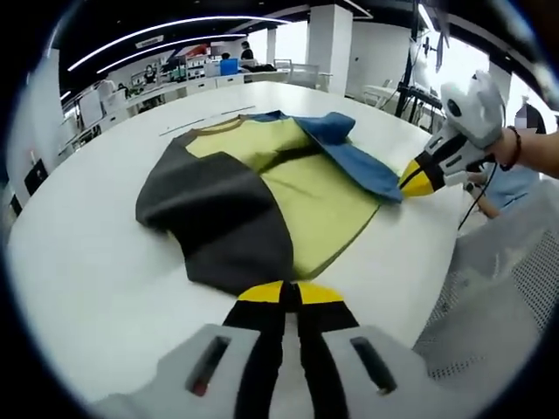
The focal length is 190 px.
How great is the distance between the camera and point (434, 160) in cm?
18.3

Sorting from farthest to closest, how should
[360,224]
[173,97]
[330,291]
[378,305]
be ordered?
[173,97]
[360,224]
[378,305]
[330,291]

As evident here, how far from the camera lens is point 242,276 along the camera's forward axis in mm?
133

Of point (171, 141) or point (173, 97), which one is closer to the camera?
point (171, 141)

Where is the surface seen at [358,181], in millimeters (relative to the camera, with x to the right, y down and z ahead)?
(91, -32, 223)

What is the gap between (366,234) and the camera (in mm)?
173

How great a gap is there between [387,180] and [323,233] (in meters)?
0.141

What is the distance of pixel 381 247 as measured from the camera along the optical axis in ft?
0.531

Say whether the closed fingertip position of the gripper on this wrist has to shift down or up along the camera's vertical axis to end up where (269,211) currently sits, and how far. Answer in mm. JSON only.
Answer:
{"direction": "up", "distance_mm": 46}

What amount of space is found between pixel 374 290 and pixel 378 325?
0.032m

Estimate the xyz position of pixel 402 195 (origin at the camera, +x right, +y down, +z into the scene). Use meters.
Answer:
(0.152, -0.015, 0.211)

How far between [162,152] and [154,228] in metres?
0.206

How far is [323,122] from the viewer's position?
0.867 feet

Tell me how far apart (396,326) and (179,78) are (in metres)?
5.892

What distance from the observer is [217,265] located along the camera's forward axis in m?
0.139

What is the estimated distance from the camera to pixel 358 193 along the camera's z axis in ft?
0.700

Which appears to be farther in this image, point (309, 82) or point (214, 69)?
point (309, 82)

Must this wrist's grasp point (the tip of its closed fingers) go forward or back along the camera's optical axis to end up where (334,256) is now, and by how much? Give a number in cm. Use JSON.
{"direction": "forward", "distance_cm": 3.0}

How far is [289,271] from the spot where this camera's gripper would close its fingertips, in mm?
11

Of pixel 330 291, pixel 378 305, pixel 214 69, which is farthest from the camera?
pixel 214 69

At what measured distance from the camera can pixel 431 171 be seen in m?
0.180

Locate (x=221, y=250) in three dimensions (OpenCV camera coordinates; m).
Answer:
(-0.056, 0.037, 0.147)

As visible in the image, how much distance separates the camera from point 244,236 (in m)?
0.155

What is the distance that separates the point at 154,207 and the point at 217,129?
0.793 ft

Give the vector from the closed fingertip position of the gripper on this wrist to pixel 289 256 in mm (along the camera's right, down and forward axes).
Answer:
(4, -11, 18)

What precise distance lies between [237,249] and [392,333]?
0.148m
